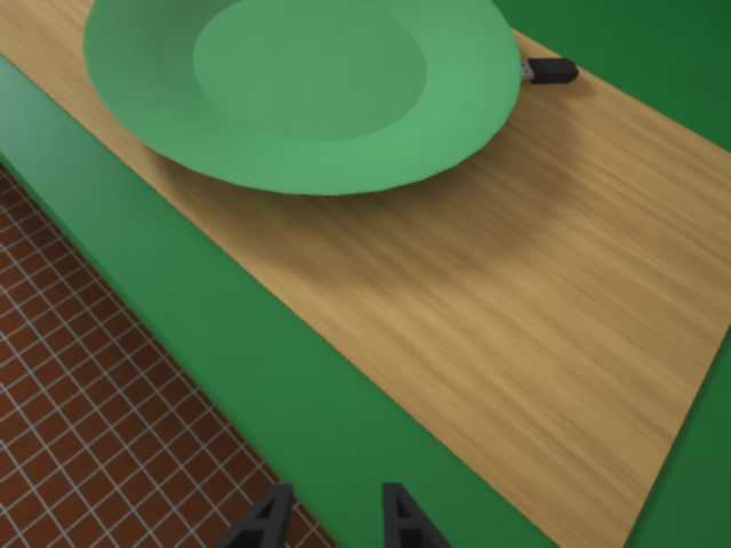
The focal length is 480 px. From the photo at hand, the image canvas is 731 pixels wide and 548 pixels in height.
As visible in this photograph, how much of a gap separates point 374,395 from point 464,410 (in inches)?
1.49

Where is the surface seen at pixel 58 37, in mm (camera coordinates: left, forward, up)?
(182, 286, 141)

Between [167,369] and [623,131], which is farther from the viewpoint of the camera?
[167,369]

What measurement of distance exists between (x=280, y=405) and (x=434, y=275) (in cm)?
9.3

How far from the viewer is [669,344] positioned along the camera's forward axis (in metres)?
0.225

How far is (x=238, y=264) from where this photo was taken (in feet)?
0.735

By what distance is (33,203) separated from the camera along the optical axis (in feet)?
3.571

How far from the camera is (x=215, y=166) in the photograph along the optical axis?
0.223 m

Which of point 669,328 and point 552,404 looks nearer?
point 552,404

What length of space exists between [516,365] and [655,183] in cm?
15.3

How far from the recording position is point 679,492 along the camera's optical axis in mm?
193

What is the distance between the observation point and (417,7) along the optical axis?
32.6cm

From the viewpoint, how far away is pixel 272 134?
260 mm

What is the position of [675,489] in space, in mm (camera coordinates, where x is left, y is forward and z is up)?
(-125, 194, -87)

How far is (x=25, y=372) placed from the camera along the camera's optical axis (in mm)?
902

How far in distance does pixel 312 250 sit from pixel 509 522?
0.461 feet

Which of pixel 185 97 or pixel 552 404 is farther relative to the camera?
pixel 185 97
